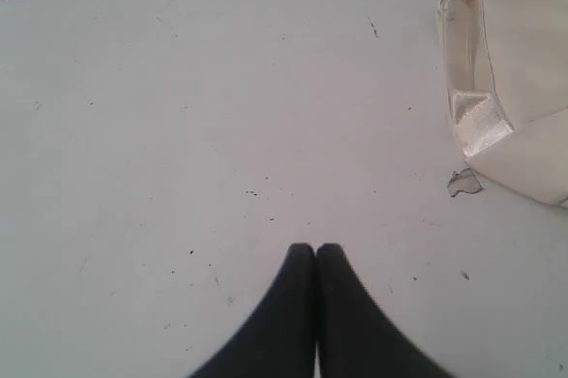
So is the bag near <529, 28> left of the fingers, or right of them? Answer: In this image, the bag near <529, 28> sits on the gripper's right.
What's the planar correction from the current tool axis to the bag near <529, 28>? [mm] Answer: To line the gripper up with the bag near <529, 28> in its own frame, it should move 153 millimetres to the right and 34 millimetres up.
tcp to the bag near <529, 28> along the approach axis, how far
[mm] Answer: The gripper's remaining advance to be level with the bag near <529, 28> is 245 millimetres.
